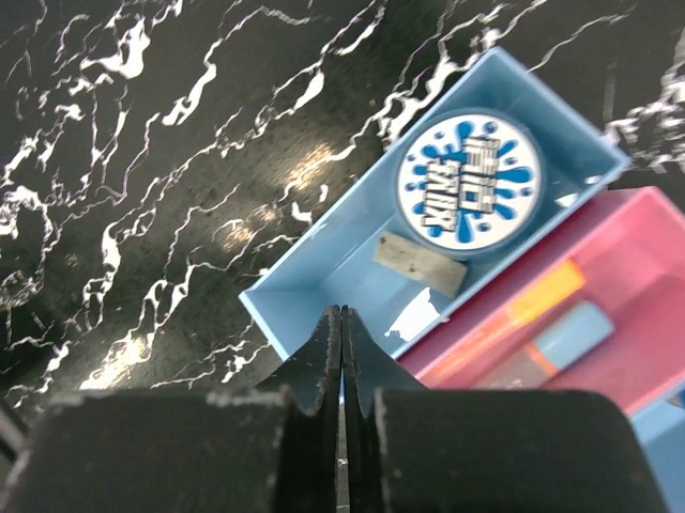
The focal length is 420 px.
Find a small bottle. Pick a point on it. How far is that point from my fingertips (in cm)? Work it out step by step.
Where the fingertips would meet: pixel (341, 315), depth ≈ 14.9 cm
Small bottle: pixel (583, 326), depth ≈ 23.0 cm
Forward = object depth − fingertip depth = 23.0 − 14.9 = 8.1 cm
Right of the fingertips ≈ 13.3 cm
Down from the fingertips ≈ 1.7 cm
Total distance = √(forward² + right² + down²) = √(8.1² + 13.3² + 1.7²) = 15.7 cm
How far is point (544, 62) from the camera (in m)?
0.23
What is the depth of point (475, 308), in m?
0.21
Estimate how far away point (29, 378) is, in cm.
34.7
